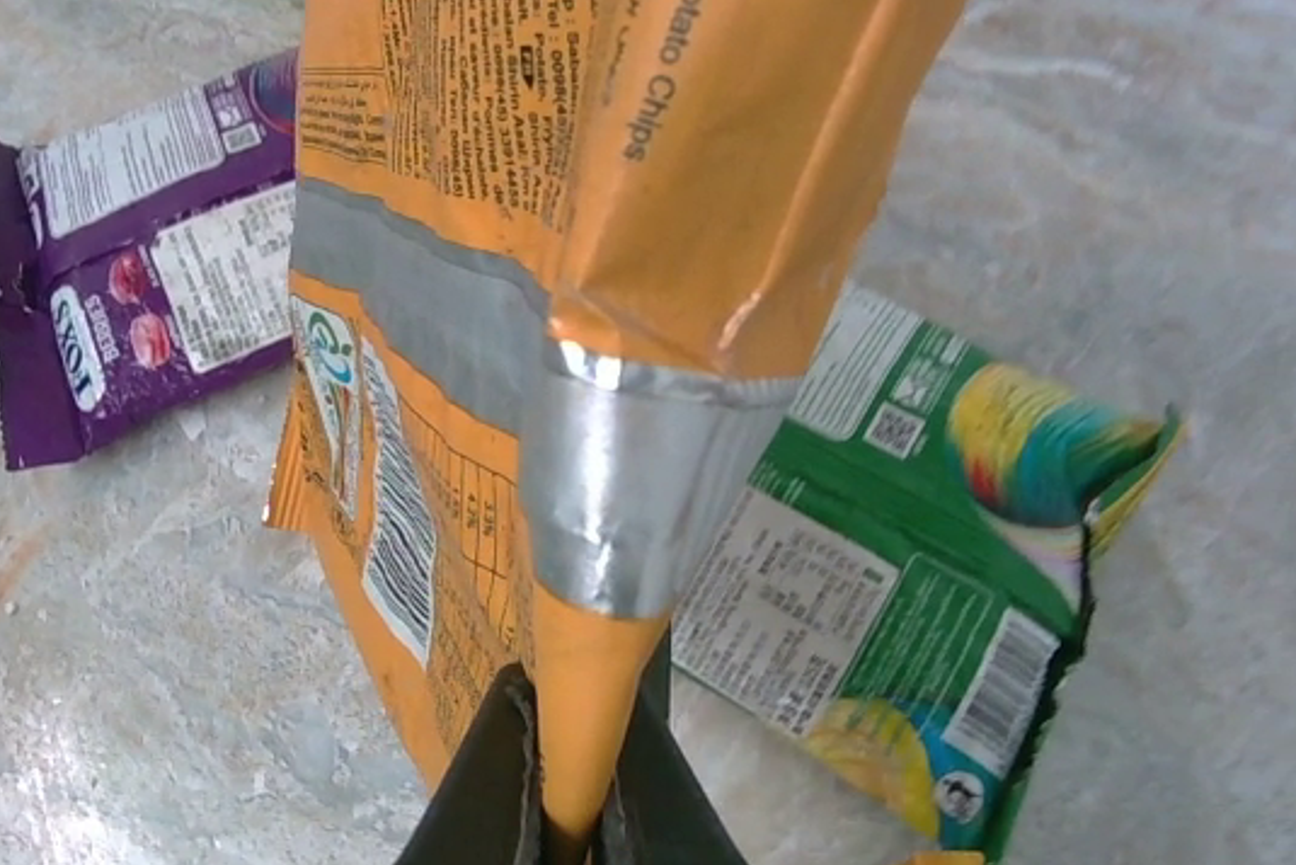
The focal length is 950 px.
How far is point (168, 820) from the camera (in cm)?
24.6
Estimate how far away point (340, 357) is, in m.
0.15
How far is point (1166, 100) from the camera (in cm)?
33.4
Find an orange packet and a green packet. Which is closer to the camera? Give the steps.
Orange packet: at (626, 27), depth ≈ 5.6 cm
Green packet: at (890, 597), depth ≈ 23.1 cm
Compare the depths: 5.6 < 23.1
Answer: orange packet
